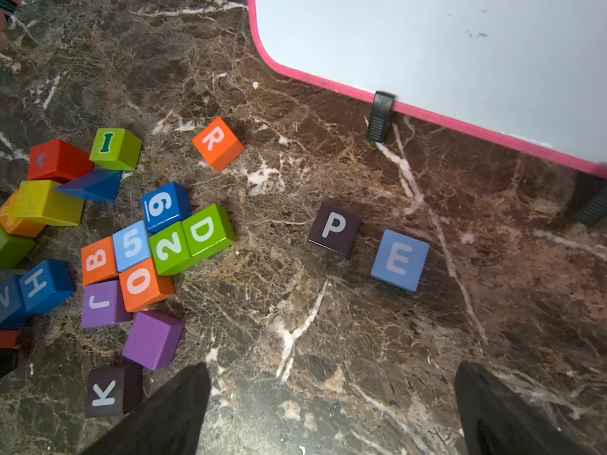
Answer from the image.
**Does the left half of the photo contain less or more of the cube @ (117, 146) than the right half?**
More

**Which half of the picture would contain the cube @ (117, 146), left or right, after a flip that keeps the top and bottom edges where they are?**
Right

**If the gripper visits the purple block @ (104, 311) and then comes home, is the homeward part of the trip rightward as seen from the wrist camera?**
Yes

